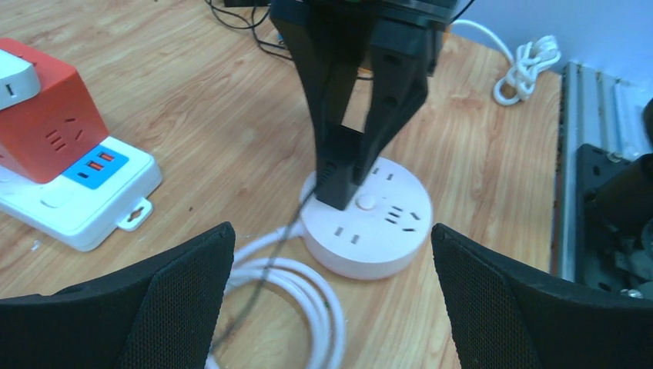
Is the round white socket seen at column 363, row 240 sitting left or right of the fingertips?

right

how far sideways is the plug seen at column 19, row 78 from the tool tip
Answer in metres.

left: 0.171

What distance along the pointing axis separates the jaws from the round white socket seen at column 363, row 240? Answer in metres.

0.041

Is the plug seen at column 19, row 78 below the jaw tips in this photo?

no

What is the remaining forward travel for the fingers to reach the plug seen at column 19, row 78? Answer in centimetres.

7.6

